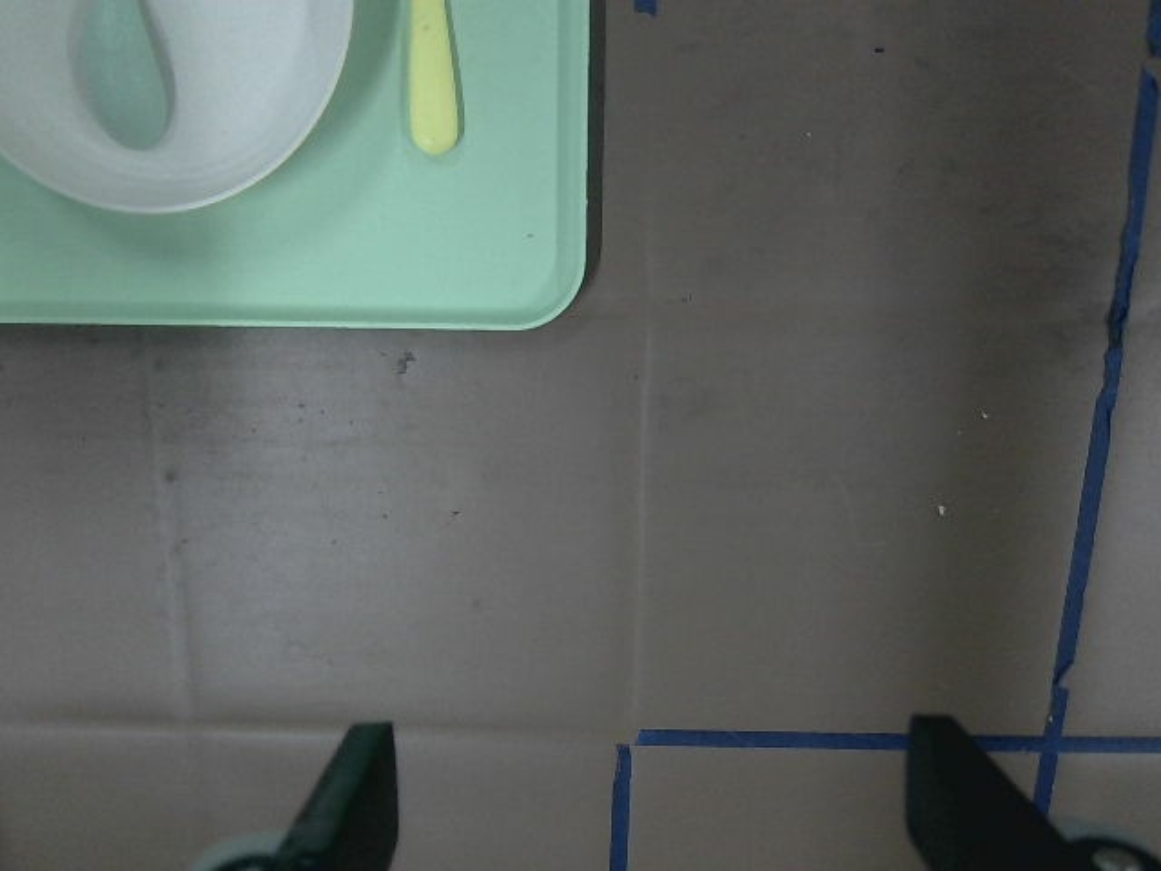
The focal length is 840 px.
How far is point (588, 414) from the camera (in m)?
0.424
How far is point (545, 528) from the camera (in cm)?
43.8
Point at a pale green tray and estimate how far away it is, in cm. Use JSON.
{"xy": [365, 234], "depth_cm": 40.4}
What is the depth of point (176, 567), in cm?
44.4
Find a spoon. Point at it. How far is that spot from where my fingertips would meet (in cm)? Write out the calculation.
Where the fingertips would meet: pixel (647, 741), depth ≈ 16.0 cm
Spoon: pixel (127, 80), depth ≈ 38.8 cm
Ahead = object depth − fingertip depth = 38.8 − 16.0 = 22.8 cm
Right of the fingertips ≈ -22.3 cm
Down from the fingertips ≈ -22.3 cm
Distance = √(ahead² + right² + down²) = √(22.8² + (-22.3)² + (-22.3)²) = 38.9 cm
